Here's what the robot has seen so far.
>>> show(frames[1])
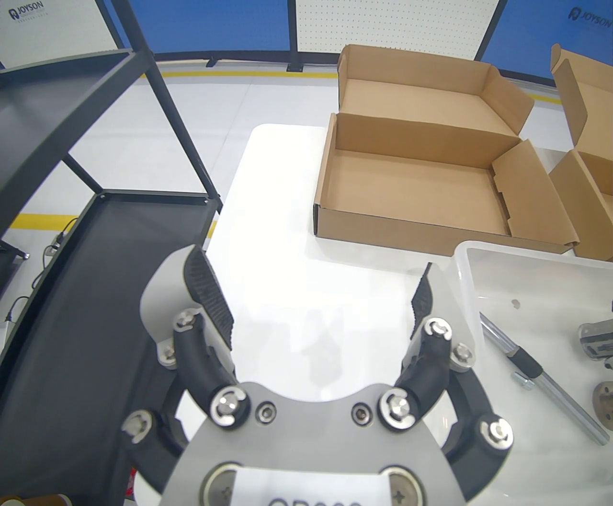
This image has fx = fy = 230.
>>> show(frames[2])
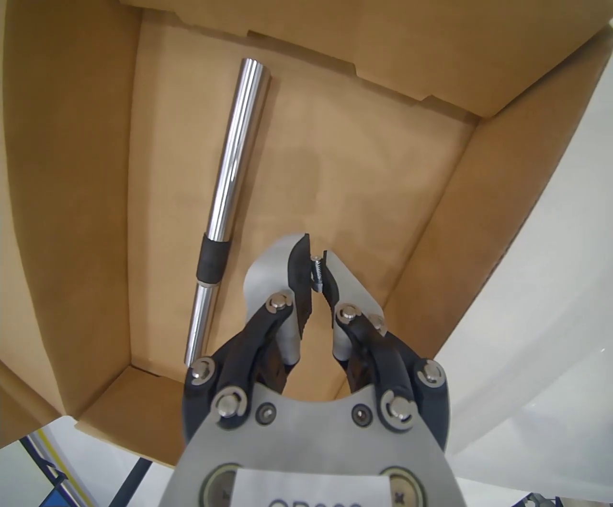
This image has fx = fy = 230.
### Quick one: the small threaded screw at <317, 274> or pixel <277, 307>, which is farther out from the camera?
The small threaded screw at <317, 274> lies farther out.

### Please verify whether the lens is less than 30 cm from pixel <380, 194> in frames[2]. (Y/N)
Y

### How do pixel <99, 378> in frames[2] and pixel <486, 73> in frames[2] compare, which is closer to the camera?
Pixel <486, 73> in frames[2].

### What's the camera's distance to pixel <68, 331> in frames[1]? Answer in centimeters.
45.0 cm.

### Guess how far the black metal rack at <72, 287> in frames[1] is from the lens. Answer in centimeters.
50.8 cm or so.

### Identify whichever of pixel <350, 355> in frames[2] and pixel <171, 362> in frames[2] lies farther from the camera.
Pixel <171, 362> in frames[2] is more distant.

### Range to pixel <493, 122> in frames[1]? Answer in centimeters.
It's 39.6 cm away.

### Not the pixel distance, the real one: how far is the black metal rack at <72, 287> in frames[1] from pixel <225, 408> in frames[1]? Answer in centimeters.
~68.4 cm

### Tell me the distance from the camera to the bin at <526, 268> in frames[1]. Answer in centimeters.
Around 26.2 cm.

